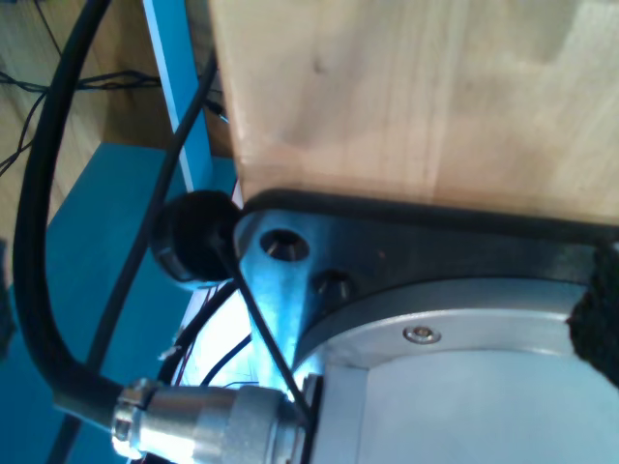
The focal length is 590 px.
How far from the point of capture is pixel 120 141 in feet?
4.416

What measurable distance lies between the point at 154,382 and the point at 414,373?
0.233 ft

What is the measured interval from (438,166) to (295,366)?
7.1 cm

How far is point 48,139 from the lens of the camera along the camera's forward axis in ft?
0.716

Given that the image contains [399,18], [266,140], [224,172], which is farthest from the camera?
[224,172]

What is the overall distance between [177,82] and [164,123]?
0.363 m

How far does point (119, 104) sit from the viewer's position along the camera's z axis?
4.147 ft

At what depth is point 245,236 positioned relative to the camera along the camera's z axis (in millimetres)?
138

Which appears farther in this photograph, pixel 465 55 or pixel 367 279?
pixel 367 279

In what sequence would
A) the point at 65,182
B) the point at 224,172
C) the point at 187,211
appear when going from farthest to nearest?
1. the point at 65,182
2. the point at 224,172
3. the point at 187,211

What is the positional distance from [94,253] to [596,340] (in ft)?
3.795

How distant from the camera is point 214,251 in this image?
0.145 m

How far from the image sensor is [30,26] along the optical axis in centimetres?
107.6

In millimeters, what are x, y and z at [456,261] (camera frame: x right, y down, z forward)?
(33, 6, 129)

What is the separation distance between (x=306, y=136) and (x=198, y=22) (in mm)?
945

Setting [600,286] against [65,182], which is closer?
[600,286]

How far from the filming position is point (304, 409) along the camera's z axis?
143 millimetres

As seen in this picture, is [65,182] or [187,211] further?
[65,182]

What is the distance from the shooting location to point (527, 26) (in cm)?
9.3

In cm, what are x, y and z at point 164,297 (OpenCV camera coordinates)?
(-26.7, 11.6, 110.8)

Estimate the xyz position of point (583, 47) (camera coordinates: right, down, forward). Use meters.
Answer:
(0.044, -0.030, 0.094)

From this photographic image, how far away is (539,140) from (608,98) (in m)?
0.013

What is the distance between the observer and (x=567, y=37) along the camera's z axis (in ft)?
0.306
